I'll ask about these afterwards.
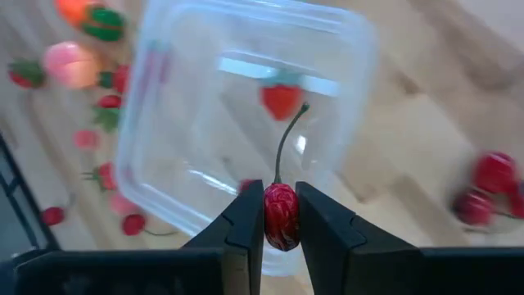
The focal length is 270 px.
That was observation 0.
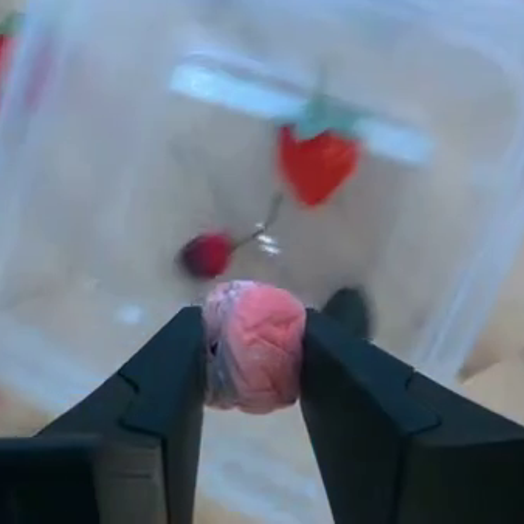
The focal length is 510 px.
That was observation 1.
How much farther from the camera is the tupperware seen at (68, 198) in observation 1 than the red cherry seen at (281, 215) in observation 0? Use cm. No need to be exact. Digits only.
17

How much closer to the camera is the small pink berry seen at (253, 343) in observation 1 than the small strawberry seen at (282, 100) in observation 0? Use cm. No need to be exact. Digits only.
13

